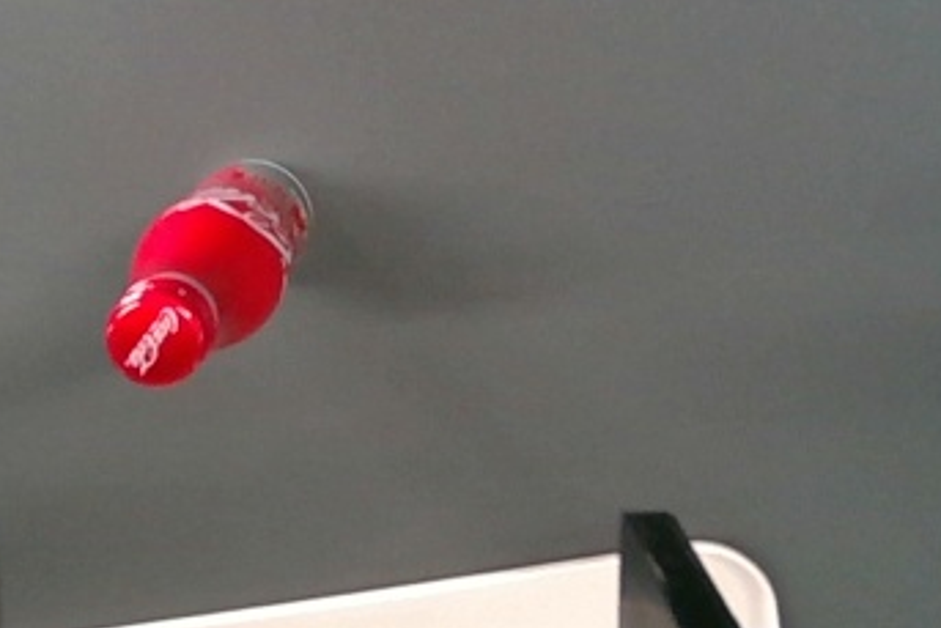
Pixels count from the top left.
the red cap est. width (inches): 1.2
the red cap depth value (inches): 11.8
straight-line distance the red cap located at column 165, row 316 to the bottle located at column 215, row 256 (inches): 1.6
the bottle depth estimate (inches): 13.3
